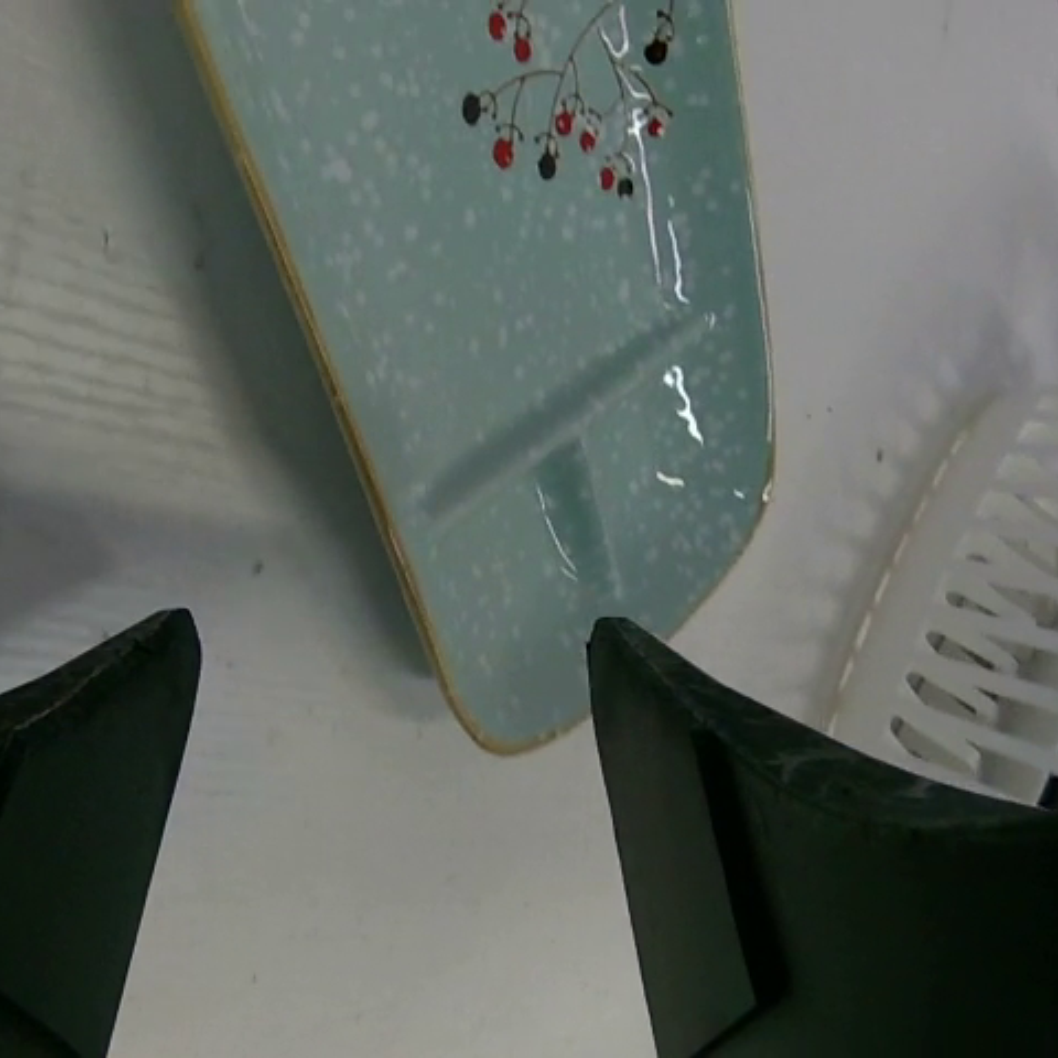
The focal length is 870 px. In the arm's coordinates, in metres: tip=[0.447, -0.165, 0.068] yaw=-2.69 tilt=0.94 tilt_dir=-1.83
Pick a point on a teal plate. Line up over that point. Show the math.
Teal plate: pixel (503, 188)
Spot straight below the gripper: (251, 579)
Error right in the image ≈ 0.057 m
Error up in the image ≈ 0.081 m
Image right, in the arm's axes = (cos(yaw), sin(yaw)) = (cos(-2.69), sin(-2.69)) = (-0.900, -0.436)
Image up, in the arm's axes = (-sin(yaw), cos(yaw)) = (0.436, -0.900)
Move = error right · image right + error up · image up = 0.057 · (-0.900, -0.436) + 0.081 · (0.436, -0.900) = (-0.016, -0.098) m
Target = tip + move = (0.447, -0.165) + (-0.016, -0.098) = (0.431, -0.263) m
Length of the move = √((-0.016)² + (-0.098)²) = 0.099 m
Lined up to begin with (within 0.02 m)? 0.099 ≥ 0.02, so no
